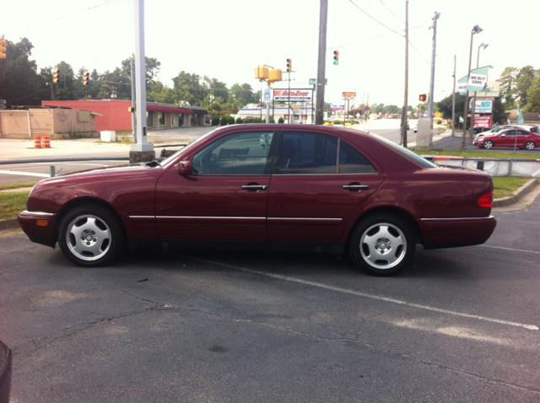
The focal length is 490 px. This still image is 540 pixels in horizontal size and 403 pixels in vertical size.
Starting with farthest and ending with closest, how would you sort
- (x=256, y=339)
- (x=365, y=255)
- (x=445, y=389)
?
1. (x=365, y=255)
2. (x=256, y=339)
3. (x=445, y=389)

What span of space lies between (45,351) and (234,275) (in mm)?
2226

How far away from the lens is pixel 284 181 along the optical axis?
17.1 feet

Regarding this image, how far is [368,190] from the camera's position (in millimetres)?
5207

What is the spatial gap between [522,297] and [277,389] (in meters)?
3.11

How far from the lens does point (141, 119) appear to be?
557 inches

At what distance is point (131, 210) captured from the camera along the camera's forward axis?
5328 millimetres

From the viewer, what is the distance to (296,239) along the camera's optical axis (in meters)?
5.31

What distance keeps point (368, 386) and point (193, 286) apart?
92.2 inches

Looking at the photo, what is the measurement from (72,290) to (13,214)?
369 cm

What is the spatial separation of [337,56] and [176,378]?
23.7 metres

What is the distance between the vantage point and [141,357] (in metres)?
3.40

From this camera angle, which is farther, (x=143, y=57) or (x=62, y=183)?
(x=143, y=57)

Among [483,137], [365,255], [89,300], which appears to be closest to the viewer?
[89,300]

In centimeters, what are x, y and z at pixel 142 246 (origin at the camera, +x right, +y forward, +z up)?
(-144, 546, -51)

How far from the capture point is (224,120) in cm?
6869

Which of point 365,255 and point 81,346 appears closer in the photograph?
point 81,346

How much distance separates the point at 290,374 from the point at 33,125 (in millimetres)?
45367

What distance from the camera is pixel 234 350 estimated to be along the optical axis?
3537mm

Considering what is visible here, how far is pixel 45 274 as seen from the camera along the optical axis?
17.2 feet

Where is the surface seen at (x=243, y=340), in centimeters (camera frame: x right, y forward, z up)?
(-20, 371, -106)

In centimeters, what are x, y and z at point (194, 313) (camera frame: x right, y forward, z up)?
(-66, 423, -97)
